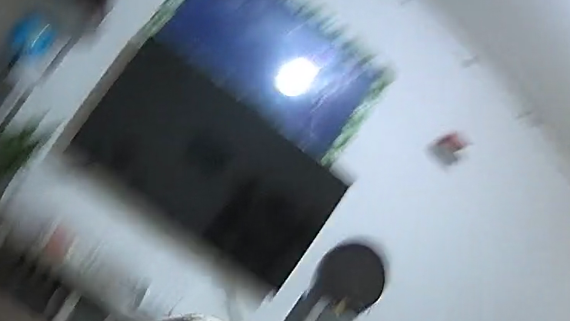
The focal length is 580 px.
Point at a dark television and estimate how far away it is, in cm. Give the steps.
Pixel: (166, 131)
Edges: (106, 92), (315, 236)
Size in the image = sqrt((315 - 106)^2 + (236 - 92)^2) = 254 px
True size ≈ 119.0 cm
Distance = focal length * true size / size in the image = 580 * 119.0 / 254 = 271.7 cm
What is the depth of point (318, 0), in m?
2.711
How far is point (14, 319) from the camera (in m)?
2.220
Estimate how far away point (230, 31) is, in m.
2.612
